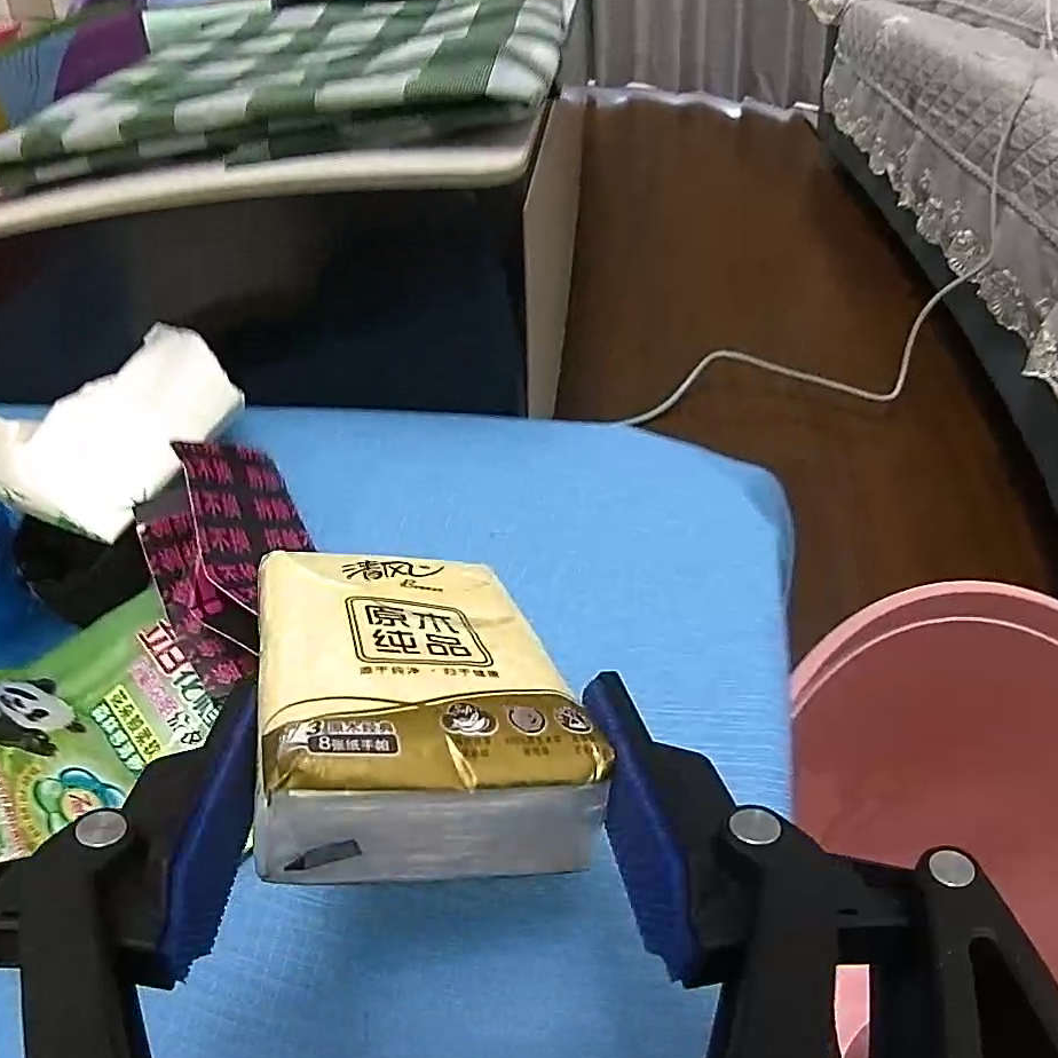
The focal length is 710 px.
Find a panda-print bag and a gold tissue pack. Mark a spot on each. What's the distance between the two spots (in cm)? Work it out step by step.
Panda-print bag: pixel (25, 747), depth ≈ 15.7 cm
Gold tissue pack: pixel (419, 701), depth ≈ 10.4 cm
Offset in the image plane ≈ 10.9 cm
Depth offset = 15.7 − 10.4 = 5.3 cm
Distance = √(offset in the image plane² + depth offset²) = √(10.9² + 5.3²) = 12.1 cm
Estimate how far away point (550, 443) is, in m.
0.248
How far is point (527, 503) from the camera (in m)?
0.232
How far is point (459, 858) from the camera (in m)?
0.097
